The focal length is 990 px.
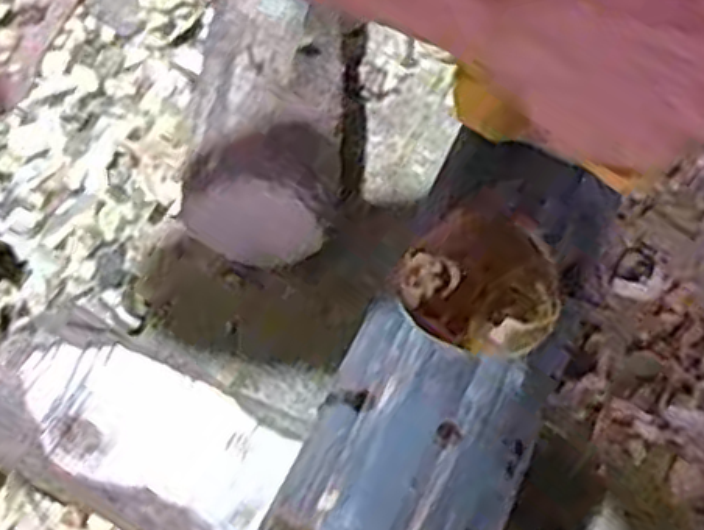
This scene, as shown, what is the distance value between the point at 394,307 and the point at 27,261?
213 mm

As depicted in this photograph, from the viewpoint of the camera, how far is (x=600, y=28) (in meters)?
0.29

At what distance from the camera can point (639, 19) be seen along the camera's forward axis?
0.29 m

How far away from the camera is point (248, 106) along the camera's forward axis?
449 mm

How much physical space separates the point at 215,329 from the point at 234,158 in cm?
8.6

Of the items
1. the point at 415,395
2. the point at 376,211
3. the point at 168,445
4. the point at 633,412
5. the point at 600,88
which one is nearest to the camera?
the point at 600,88

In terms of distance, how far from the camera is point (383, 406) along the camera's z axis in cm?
33.1

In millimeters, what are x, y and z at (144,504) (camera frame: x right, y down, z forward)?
(-79, 91, 377)

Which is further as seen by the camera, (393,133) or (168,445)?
(393,133)

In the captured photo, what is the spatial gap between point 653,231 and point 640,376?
0.07 meters

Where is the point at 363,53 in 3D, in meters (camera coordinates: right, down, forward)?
(0.006, -0.117, 0.545)

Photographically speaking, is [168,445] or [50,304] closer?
[168,445]

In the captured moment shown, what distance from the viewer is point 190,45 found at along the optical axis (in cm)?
54.5

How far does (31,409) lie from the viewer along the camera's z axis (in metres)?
0.39

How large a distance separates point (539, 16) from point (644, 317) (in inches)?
8.75

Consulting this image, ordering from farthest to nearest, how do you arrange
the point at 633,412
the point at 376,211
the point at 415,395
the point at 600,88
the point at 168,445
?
the point at 376,211 > the point at 633,412 > the point at 168,445 > the point at 415,395 > the point at 600,88

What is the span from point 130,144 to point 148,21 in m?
0.09

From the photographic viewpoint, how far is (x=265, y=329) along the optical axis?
0.47 metres

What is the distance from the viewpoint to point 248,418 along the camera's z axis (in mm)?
388

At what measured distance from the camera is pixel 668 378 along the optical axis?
46.0 cm

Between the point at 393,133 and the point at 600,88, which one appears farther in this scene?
the point at 393,133

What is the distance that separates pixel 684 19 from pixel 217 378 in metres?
0.26

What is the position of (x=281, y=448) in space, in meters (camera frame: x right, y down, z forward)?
(-0.028, 0.070, 0.383)
